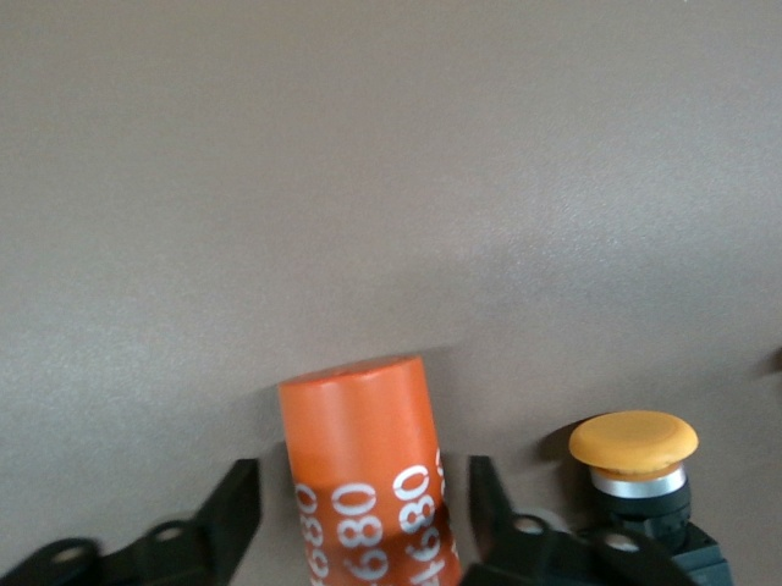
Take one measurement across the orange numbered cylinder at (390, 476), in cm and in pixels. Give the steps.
Real size ≈ 4.4 cm
Endpoints: (296, 493), (442, 467)
Size in the image = sqrt((442 - 296)^2 + (493 - 467)^2) = 148 px
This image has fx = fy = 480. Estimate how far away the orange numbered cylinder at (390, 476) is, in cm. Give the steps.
Depth = focal length * real size / size in the image = 480 * 4.4 / 148 = 14.3 cm
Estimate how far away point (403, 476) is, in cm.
13.2
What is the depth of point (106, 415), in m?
0.164
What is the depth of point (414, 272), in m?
0.174
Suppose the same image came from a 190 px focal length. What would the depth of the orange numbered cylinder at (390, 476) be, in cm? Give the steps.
Depth = focal length * real size / size in the image = 190 * 4.4 / 148 = 5.6 cm
